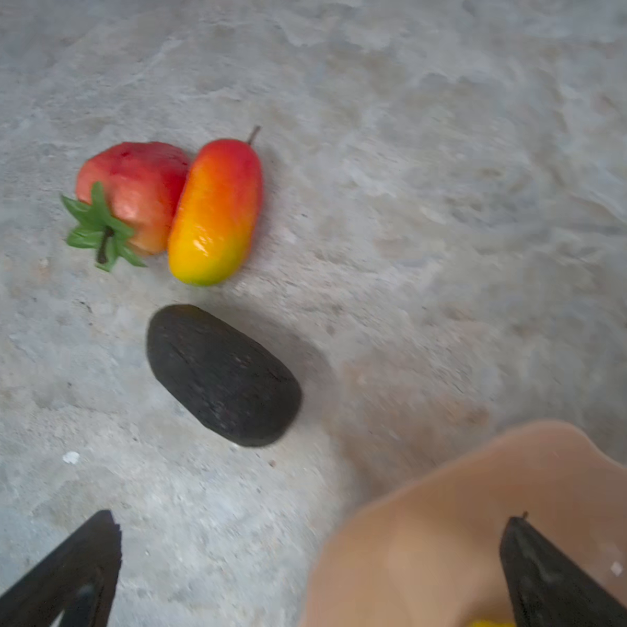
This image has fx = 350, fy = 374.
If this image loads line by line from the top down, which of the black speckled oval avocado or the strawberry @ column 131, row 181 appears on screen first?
the strawberry
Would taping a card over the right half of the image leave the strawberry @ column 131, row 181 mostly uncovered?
yes
